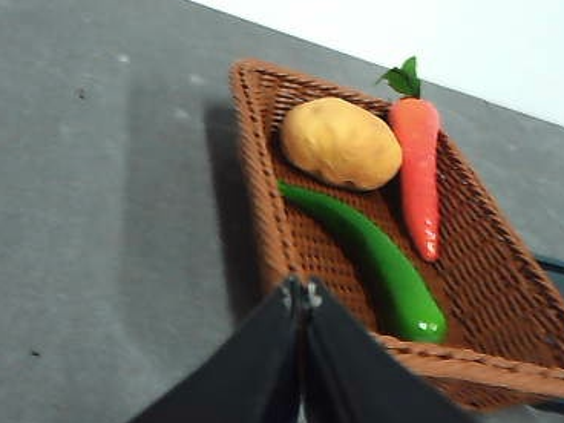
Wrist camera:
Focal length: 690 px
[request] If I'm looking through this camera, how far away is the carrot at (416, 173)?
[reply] 50.5 centimeters.
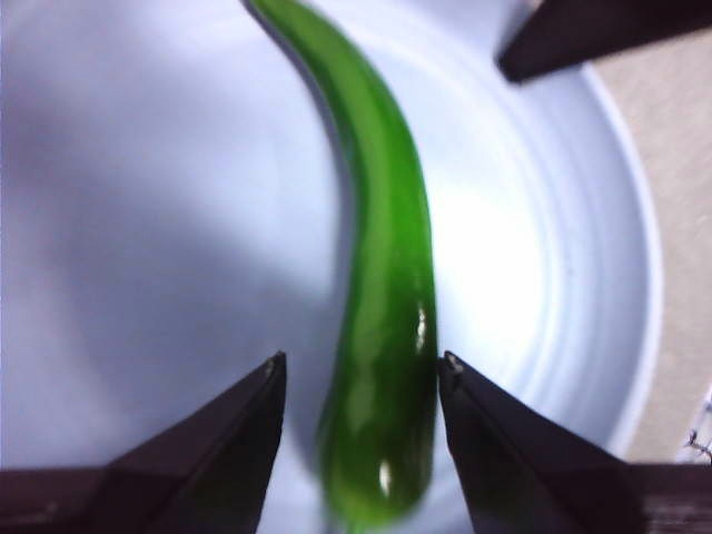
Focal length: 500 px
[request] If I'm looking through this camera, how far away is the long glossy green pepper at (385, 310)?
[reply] 16.3 centimeters.
